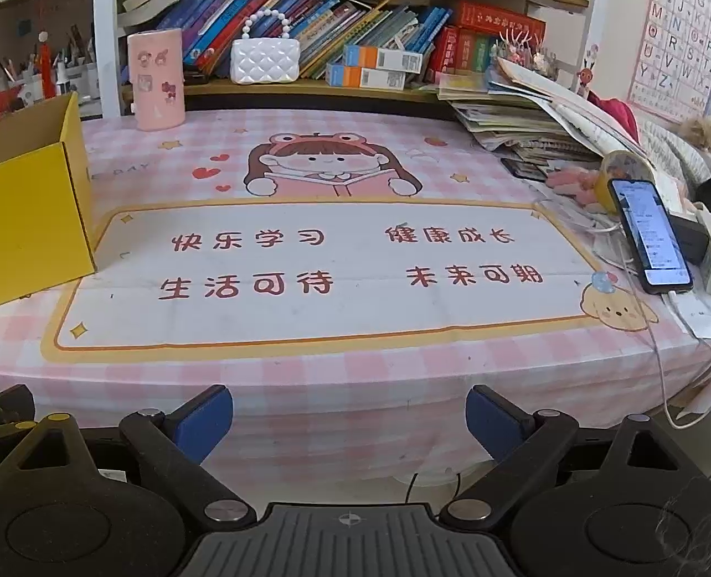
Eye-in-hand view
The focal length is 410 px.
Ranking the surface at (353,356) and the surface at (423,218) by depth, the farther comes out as the surface at (423,218).
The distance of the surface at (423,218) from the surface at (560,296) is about 158mm.
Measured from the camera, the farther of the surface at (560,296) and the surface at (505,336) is the surface at (560,296).
